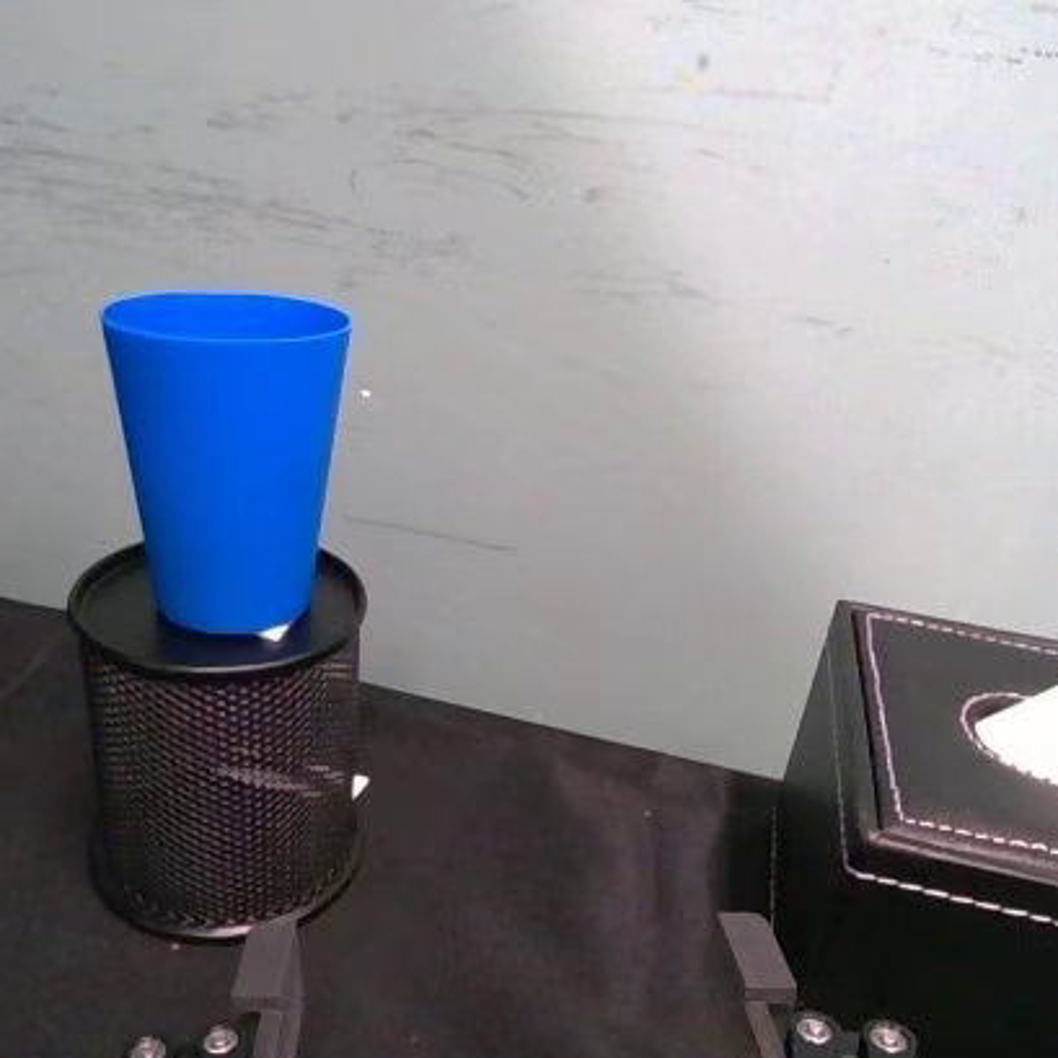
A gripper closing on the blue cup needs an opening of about 2 inches.
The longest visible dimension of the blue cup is 4 inches.
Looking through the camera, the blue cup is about 9 inches away.
